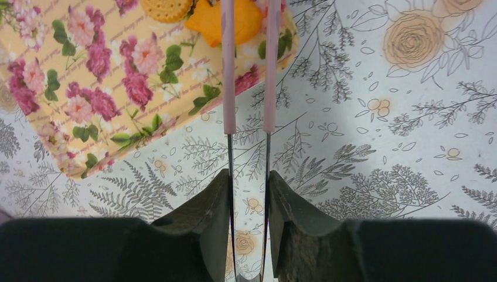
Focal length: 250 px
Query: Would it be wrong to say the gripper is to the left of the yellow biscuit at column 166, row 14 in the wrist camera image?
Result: yes
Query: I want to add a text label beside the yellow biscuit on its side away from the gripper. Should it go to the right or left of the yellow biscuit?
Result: left
